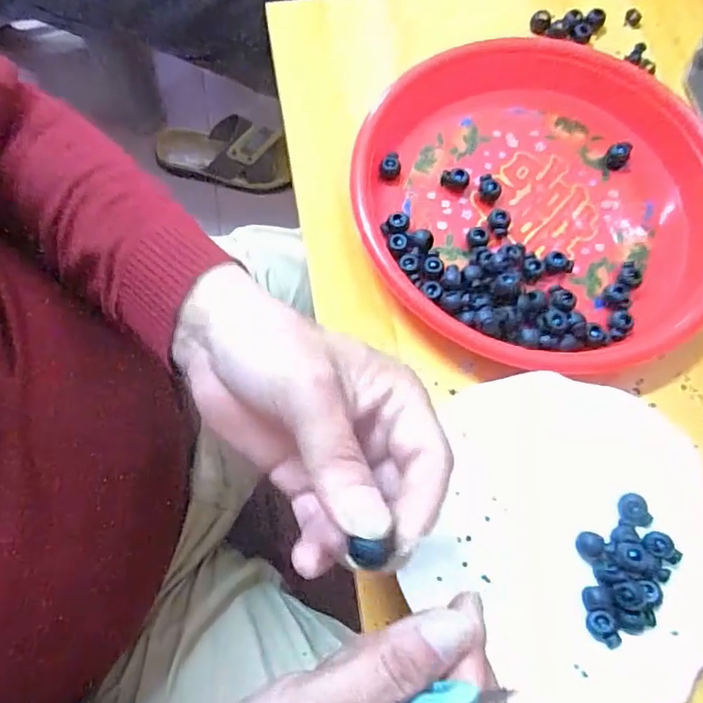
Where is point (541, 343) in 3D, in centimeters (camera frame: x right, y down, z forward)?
(11.6, -0.3, 35.8)

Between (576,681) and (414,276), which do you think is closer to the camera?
(576,681)

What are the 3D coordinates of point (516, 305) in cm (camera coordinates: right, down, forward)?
(10.3, -2.8, 36.6)

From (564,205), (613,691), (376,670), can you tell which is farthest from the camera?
(564,205)

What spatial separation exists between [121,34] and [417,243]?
0.709 m

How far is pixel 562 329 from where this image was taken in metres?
0.365

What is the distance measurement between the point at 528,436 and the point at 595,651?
121 mm

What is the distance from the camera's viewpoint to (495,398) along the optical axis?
1.139 ft

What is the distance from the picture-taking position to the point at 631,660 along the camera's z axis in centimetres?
30.6

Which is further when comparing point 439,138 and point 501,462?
point 439,138

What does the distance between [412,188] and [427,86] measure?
0.077 meters

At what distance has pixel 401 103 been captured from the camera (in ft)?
1.350

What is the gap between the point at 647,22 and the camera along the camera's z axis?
495mm

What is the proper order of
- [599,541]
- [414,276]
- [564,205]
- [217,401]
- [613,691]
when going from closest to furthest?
[217,401] < [613,691] < [599,541] < [414,276] < [564,205]

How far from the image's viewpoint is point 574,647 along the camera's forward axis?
309 millimetres

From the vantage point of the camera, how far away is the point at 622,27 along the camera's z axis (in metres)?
0.493

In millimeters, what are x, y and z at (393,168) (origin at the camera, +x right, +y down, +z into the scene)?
(28, -129, 409)

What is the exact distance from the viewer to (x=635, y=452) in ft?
1.129

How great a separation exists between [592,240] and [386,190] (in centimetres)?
14.9

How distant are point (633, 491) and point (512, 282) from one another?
14.5 cm

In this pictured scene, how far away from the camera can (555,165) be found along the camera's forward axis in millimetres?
431

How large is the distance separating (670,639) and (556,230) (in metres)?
0.263

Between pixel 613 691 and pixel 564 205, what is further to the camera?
pixel 564 205
